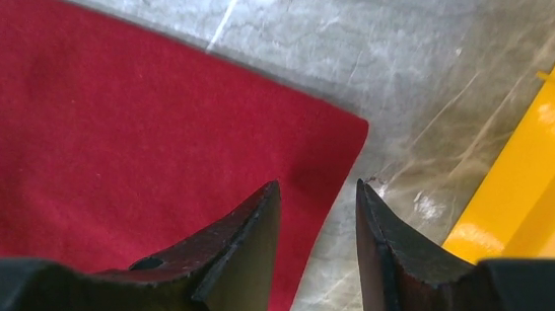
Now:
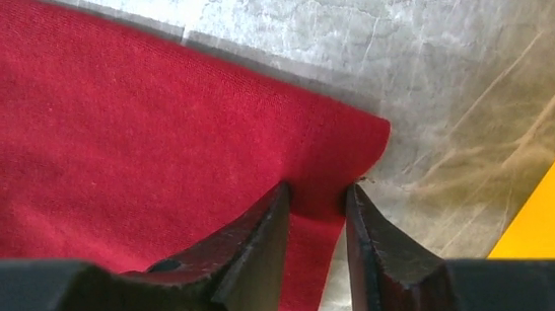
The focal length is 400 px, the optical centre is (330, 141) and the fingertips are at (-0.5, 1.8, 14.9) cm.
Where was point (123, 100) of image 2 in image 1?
[142, 95]
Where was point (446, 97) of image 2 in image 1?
[409, 117]
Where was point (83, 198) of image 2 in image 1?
[88, 187]
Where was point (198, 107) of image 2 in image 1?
[209, 104]
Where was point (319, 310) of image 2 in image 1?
[291, 307]
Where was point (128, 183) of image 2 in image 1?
[130, 177]
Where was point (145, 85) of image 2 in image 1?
[166, 82]
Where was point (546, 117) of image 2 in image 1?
[482, 137]
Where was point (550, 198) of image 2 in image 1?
[485, 200]
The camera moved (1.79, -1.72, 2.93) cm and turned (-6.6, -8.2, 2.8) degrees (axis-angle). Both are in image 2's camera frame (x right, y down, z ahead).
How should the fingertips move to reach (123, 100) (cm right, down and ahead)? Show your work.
Match in image 1: (142, 95)
Lens distortion: small
Without the rotation = (142, 95) rotated by (6.6, 8.2, -2.8) degrees = (202, 59)
Parallax in x = 202 - 123 = 79 px
Pixels from centre = 202 - 330 = -128 px
Depth = (focal length × move right - pixels from centre × move ahead) / parallax = (400 × 1.79 - (-128) × 2.93) / 79 = (716 - (-375.04)) / 79 = 1091.04 / 79 = 13.8 cm
Right of the camera = (x - centre x) × depth / focal length = (123 - 330) × 13.8 / 400 = -7.1 cm
Down from the camera = (y - centre y) × depth / focal length = (100 - 141) × 13.8 / 400 = -1.4 cm
From the fingertips = (right, down, depth) - fingertips = (-7.1, -1.4, 13.8) - (-0.5, 1.8, 14.9) = (-6.6, -3.2, -1.1) cm
Between the fingers? no
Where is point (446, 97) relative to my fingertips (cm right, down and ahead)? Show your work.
Match in image 1: (409, 117)
Lens distortion: small
Without the rotation = (409, 117) rotated by (6.6, 8.2, -2.8) degrees = (470, 63)
Parallax in y = 63 - 97 = -34 px
Pixels from centre = 63 - 141 = -78 px
Depth = (focal length × move down - pixels from centre × move ahead) / parallax = (400 × (-1.72) - (-78) × 2.93) / (-34) = (-688 - (-228.54)) / (-34) = -459.46 / (-34) = 13.5 cm
Right of the camera = (x - centre x) × depth / focal length = (446 - 330) × 13.5 / 400 = 3.9 cm
Down from the camera = (y - centre y) × depth / focal length = (97 - 141) × 13.5 / 400 = -1.5 cm
From the fingertips = (right, down, depth) - fingertips = (3.9, -1.5, 13.5) - (-0.5, 1.8, 14.9) = (4.4, -3.3, -1.4) cm
Between the fingers? no
